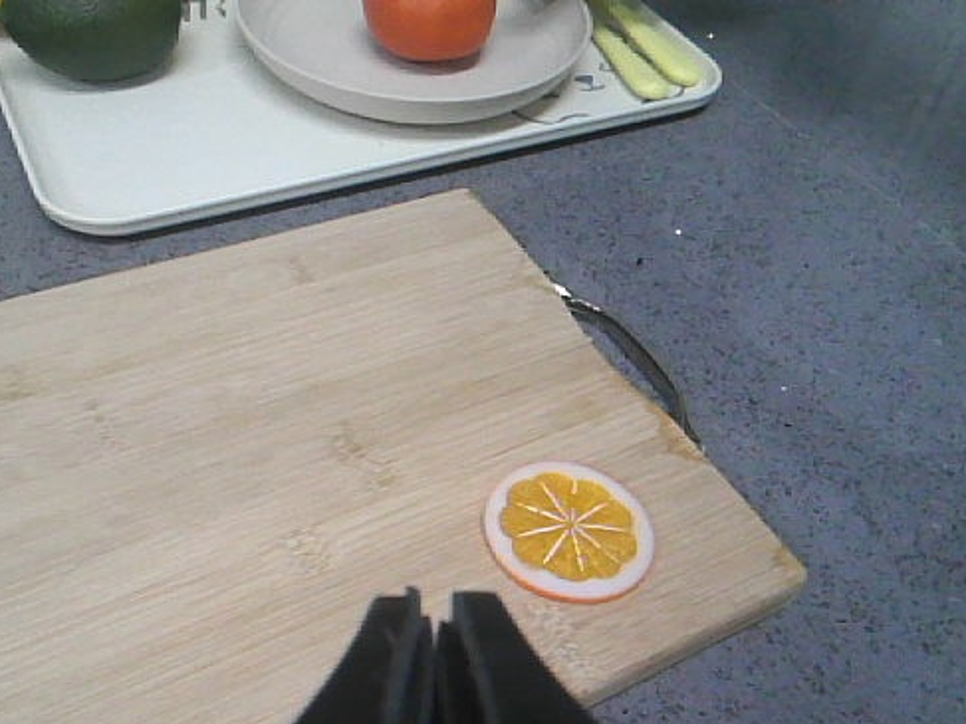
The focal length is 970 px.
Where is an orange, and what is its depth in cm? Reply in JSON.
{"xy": [417, 34], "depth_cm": 50.7}
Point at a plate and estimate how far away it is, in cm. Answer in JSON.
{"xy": [316, 44], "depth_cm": 55.6}
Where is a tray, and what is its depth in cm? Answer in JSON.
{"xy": [205, 139], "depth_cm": 48.5}
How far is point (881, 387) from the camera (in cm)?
41.3
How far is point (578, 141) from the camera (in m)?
0.52
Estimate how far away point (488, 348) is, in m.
0.39
